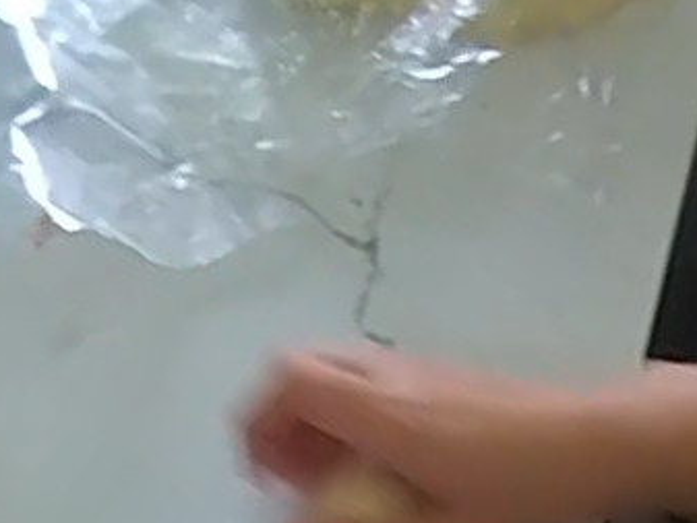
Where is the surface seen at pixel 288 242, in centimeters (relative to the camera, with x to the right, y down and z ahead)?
(-2.4, -0.8, 54.7)

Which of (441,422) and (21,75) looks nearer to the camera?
(441,422)

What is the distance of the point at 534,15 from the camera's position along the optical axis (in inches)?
22.60

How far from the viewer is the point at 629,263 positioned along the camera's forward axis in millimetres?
519

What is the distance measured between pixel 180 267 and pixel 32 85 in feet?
0.36

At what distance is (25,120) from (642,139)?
9.97 inches

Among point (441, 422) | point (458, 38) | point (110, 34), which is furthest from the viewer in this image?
point (110, 34)

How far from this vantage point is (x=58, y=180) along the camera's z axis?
523 millimetres

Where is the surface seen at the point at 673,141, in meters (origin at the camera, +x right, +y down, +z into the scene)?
(0.140, -0.052, 0.569)

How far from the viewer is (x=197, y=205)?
21.97 inches

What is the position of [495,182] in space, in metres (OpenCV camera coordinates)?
(0.059, -0.032, 0.540)

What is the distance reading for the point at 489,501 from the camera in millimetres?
438

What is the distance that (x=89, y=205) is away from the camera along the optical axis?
519mm

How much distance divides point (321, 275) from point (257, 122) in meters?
0.08

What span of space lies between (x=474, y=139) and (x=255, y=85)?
11.1 cm

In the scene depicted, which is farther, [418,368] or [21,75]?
[21,75]

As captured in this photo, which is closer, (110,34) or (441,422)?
(441,422)

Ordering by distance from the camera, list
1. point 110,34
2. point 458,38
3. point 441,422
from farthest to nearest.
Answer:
1. point 110,34
2. point 458,38
3. point 441,422

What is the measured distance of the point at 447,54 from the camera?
54.7 cm

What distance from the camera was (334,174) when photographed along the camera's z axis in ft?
1.86

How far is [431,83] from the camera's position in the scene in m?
0.54

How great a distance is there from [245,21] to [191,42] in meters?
0.03

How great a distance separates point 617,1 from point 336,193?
16.1 centimetres
